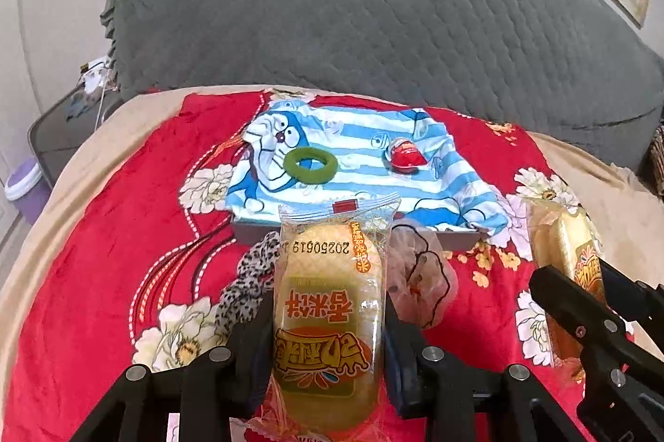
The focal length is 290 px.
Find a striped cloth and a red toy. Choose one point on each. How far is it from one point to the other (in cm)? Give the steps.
Striped cloth: at (357, 165), depth ≈ 43.8 cm
Red toy: at (405, 156), depth ≈ 40.9 cm
Offset in the image plane ≈ 6.9 cm
Depth offset = 43.8 − 40.9 = 2.9 cm
Total distance = √(offset in the image plane² + depth offset²) = √(6.9² + 2.9²) = 7.5 cm
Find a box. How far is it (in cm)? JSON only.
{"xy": [259, 232], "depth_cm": 31.5}
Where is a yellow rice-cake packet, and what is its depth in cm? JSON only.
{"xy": [327, 320], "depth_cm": 9.4}
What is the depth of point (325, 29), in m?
0.56
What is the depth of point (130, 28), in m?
0.49
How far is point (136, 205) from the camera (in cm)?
33.0
